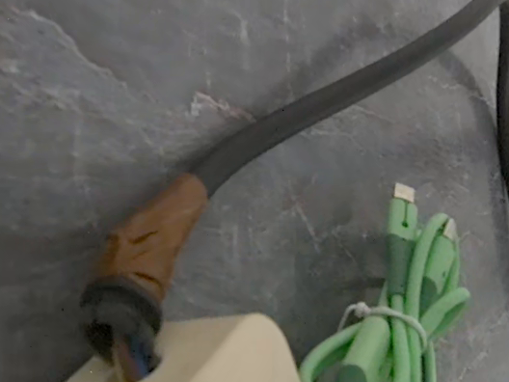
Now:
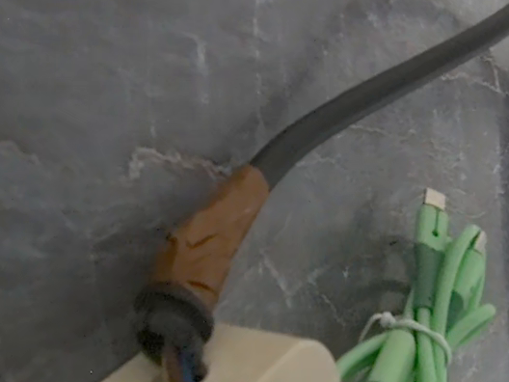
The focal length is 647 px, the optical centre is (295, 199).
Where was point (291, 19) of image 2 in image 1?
[313, 15]
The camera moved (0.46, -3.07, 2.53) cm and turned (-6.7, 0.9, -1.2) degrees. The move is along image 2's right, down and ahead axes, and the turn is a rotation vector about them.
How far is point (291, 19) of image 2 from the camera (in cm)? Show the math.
Match in image 1: (313, 15)
Lens distortion: small, but non-square pixels can throw off triangulation
Depth ≈ 15.3 cm
